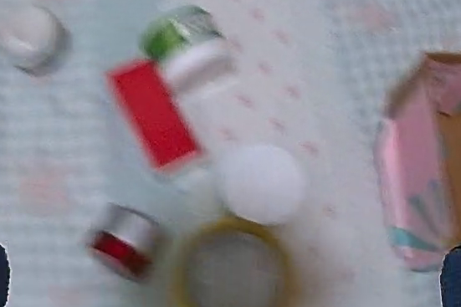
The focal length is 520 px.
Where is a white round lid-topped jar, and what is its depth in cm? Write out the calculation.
Location: (261, 183)
Endpoints: (218, 187), (305, 183)
Size in pixels = √((305 - 218)² + (187 - 183)²) = 87 px
True size ≈ 7.4 cm
Depth = focal length · true size / size in pixels = 520 · 7.4 / 87 = 44.2 cm
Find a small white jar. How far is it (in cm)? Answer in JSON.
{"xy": [35, 38], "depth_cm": 45.2}
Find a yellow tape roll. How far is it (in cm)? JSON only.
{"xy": [234, 283], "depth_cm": 41.6}
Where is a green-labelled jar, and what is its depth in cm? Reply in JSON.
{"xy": [190, 47], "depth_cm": 44.3}
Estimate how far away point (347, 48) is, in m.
0.533
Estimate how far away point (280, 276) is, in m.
0.398
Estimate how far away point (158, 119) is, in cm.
43.7
